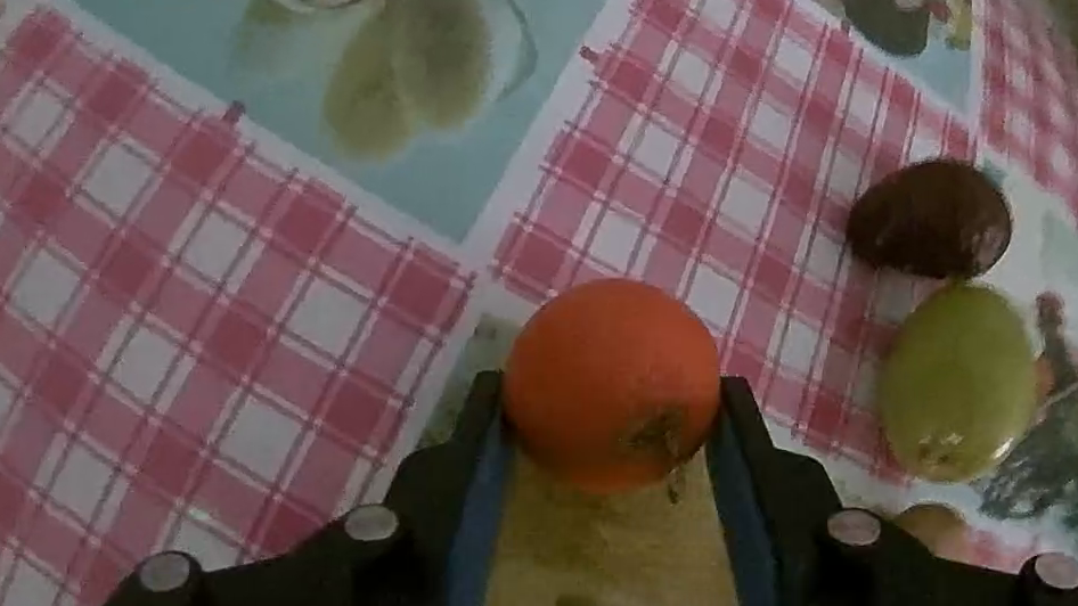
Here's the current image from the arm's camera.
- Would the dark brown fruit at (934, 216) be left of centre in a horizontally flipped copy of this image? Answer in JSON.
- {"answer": "yes"}
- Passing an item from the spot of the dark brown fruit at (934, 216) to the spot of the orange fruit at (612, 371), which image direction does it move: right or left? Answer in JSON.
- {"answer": "left"}
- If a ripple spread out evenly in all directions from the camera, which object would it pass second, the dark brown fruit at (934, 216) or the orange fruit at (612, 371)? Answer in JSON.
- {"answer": "the dark brown fruit"}
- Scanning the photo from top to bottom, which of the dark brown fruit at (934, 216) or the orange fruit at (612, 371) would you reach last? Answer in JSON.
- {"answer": "the orange fruit"}
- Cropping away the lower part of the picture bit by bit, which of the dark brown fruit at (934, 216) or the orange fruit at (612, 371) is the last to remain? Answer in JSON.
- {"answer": "the dark brown fruit"}
